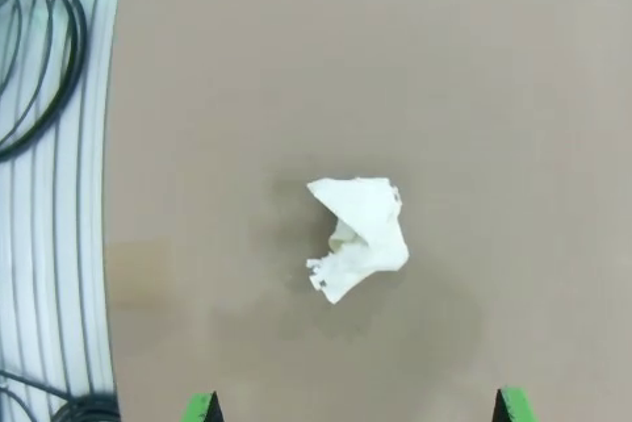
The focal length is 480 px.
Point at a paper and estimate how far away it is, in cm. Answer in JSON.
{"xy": [367, 242], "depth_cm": 24.1}
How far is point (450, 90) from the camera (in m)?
0.277
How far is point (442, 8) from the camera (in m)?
0.274
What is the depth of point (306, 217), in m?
0.276
